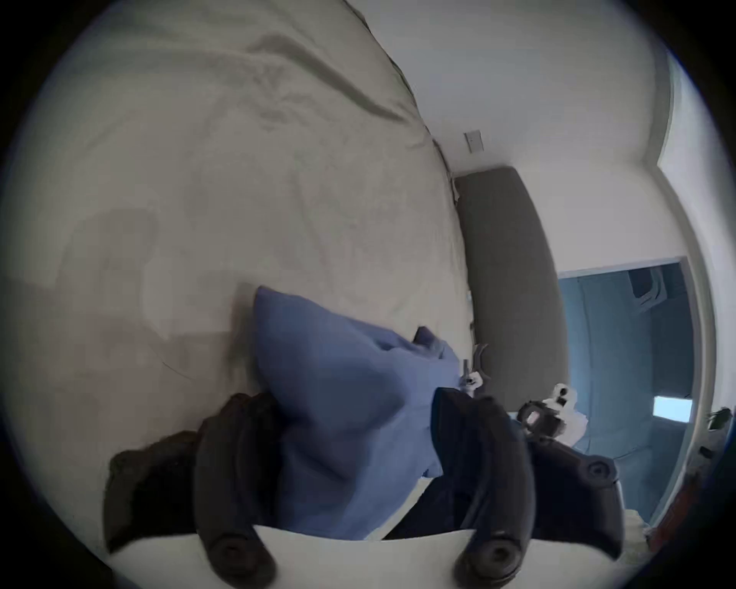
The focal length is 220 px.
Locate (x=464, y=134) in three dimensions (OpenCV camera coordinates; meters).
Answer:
(0.581, -0.979, 1.001)

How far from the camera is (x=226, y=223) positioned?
87 mm

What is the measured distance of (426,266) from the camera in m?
0.400

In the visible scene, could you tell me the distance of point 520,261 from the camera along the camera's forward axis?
945 millimetres

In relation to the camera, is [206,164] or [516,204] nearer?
[206,164]

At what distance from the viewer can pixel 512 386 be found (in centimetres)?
79.5

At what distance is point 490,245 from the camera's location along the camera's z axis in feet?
3.469

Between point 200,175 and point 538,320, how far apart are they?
1.170m

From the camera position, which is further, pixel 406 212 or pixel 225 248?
pixel 406 212

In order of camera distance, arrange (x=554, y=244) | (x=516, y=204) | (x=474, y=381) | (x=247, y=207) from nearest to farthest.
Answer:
(x=247, y=207), (x=474, y=381), (x=554, y=244), (x=516, y=204)

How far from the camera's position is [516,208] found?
1.028 meters

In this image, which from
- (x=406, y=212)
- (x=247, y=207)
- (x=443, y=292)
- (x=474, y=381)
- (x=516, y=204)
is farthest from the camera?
(x=516, y=204)

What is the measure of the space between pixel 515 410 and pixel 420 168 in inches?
40.58

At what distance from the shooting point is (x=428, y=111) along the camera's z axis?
2.956 feet

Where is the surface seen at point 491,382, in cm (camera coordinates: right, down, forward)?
(57.0, 40.6, 85.5)

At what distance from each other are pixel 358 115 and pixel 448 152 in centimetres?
126.3

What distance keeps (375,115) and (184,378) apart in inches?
16.45

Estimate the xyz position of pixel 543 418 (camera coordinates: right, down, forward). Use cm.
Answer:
(29.6, 20.9, 24.9)

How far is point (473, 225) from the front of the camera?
114.7cm

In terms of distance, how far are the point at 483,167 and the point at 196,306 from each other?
1684 mm

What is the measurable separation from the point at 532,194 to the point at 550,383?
1.119 metres

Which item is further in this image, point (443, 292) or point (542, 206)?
point (542, 206)

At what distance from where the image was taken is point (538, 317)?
824 mm
